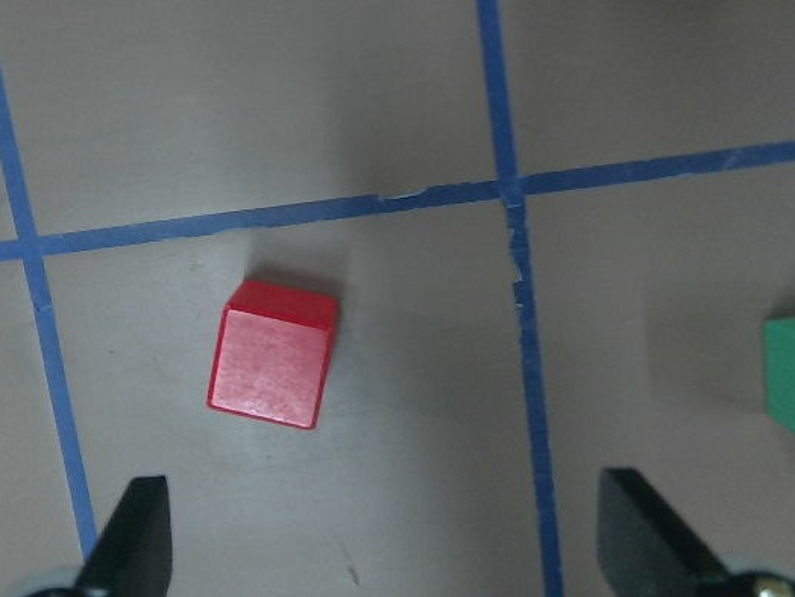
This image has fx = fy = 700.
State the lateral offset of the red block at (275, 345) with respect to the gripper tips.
0.033 m left

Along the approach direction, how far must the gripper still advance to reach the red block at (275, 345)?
0.130 m

